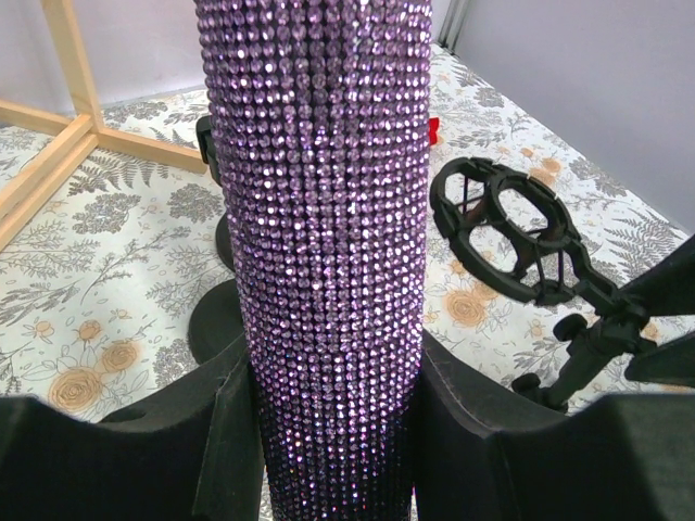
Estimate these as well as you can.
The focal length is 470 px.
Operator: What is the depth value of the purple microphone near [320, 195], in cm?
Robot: I'd estimate 7.6 cm.
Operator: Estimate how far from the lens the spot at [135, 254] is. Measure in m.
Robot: Maybe 0.466 m.
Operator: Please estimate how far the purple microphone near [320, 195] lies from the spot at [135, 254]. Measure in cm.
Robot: ~44.2 cm
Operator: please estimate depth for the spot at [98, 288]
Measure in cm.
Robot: It's about 43.5 cm away.
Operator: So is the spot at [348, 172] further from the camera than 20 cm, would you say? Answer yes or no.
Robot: no
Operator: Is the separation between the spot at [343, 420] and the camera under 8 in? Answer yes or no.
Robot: yes
